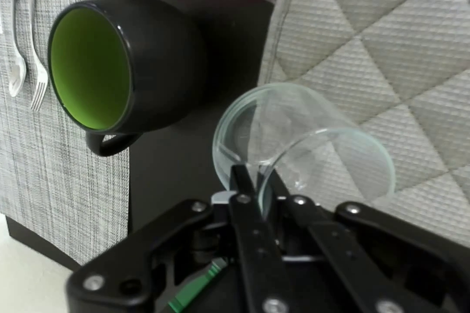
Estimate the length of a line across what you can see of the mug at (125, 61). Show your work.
Real size ≈ 12.1 cm
Endpoints: (57, 98), (195, 25)
Size in pixels = √((195 - 57)² + (98 - 25)²) = 156 px
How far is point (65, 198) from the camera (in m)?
0.480
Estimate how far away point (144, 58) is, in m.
0.202
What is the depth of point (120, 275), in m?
0.089
